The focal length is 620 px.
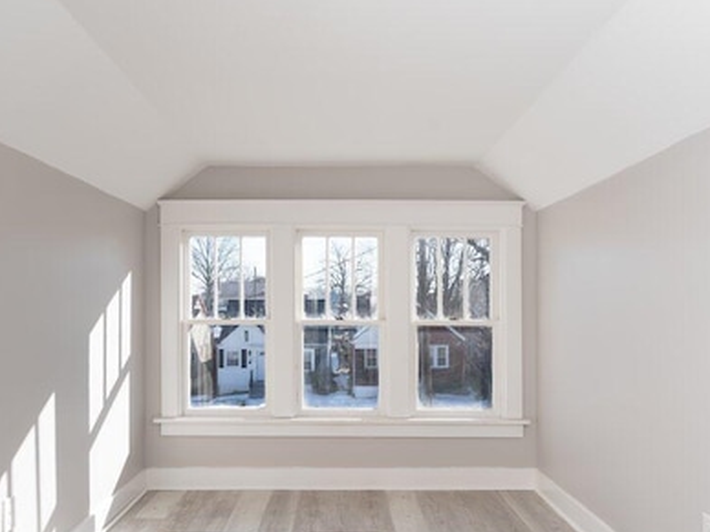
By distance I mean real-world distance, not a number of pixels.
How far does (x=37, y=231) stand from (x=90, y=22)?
98 centimetres

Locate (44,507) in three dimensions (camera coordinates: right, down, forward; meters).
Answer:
(-1.42, 1.11, 2.61)

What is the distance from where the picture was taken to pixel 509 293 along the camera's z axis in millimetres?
4619

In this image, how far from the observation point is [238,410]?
4423 mm

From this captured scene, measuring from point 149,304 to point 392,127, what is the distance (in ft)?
6.96

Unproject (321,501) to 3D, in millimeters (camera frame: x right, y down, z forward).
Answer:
(-234, 1591, 4063)

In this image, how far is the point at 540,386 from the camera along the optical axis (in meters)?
4.54

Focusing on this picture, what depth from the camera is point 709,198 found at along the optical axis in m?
2.64

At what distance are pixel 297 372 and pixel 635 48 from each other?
2.96 meters

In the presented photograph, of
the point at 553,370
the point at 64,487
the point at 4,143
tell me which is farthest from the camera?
the point at 553,370

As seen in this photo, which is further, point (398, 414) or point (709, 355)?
point (398, 414)

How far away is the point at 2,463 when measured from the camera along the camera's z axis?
7.38ft

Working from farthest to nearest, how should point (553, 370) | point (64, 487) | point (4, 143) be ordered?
point (553, 370) > point (64, 487) > point (4, 143)

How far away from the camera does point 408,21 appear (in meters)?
2.36

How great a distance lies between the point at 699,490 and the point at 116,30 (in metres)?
2.91

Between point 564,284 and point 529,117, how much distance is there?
3.95 feet

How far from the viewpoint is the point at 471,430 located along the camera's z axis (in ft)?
14.7

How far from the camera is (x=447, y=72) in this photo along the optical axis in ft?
9.36

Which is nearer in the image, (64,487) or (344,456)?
(64,487)

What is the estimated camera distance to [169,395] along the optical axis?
14.0 ft

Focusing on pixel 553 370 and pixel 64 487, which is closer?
pixel 64 487

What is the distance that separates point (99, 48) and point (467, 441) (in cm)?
351

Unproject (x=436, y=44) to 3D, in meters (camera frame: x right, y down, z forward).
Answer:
(0.31, -0.88, 2.57)
